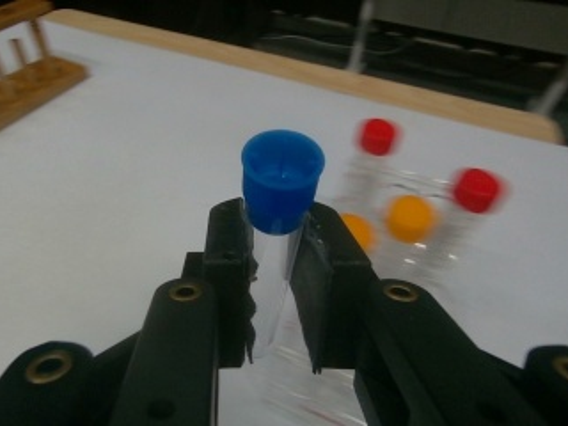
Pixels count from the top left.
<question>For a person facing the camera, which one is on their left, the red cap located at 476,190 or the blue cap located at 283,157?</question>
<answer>The red cap.</answer>
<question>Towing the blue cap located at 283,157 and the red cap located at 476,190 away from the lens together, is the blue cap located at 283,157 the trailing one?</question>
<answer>Yes.</answer>
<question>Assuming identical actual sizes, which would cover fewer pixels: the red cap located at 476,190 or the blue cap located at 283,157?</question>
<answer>The red cap.</answer>
